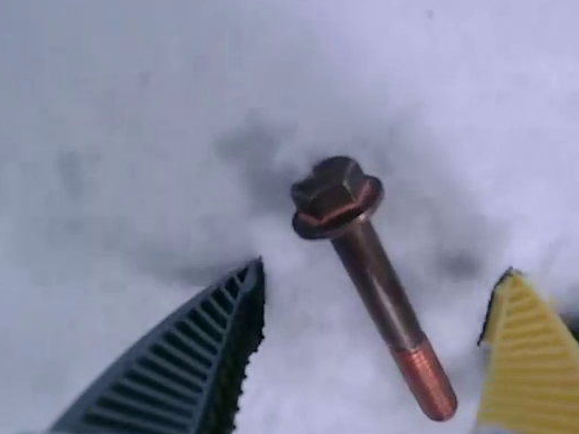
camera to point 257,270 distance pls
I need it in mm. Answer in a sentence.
In camera coordinates, point 257,270 has a depth of 115 mm.
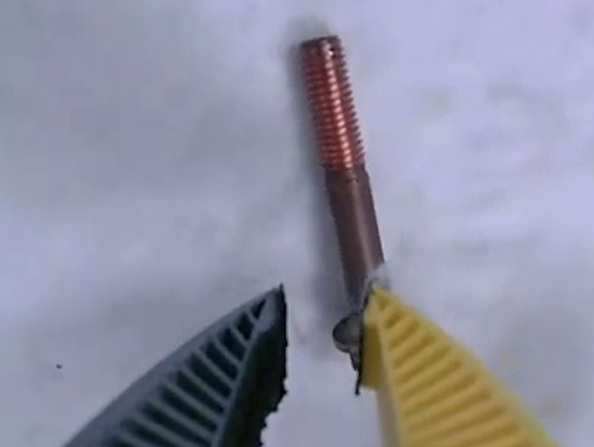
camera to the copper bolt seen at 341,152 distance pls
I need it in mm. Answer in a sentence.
In camera coordinates, the copper bolt seen at 341,152 has a depth of 133 mm.
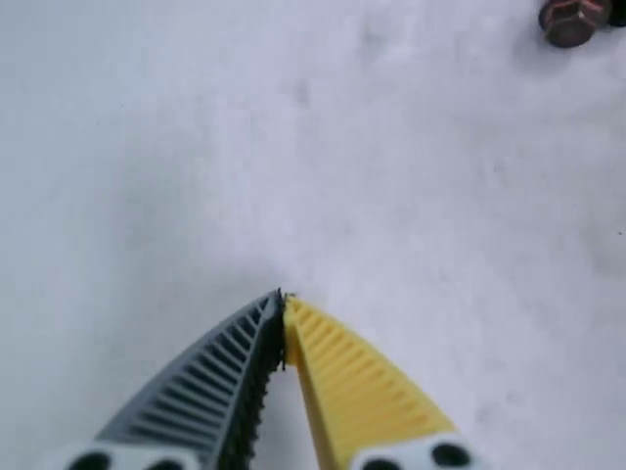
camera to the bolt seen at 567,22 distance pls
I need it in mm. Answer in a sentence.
In camera coordinates, the bolt seen at 567,22 has a depth of 136 mm.
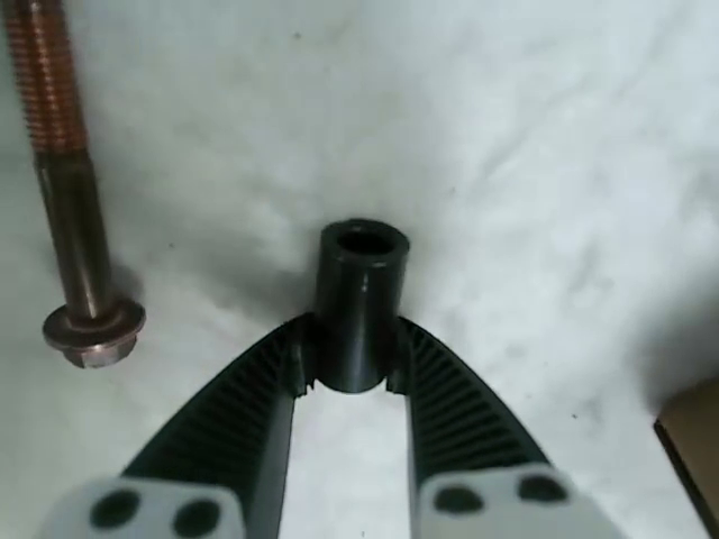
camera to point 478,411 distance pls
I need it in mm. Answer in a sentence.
In camera coordinates, point 478,411 has a depth of 98 mm.
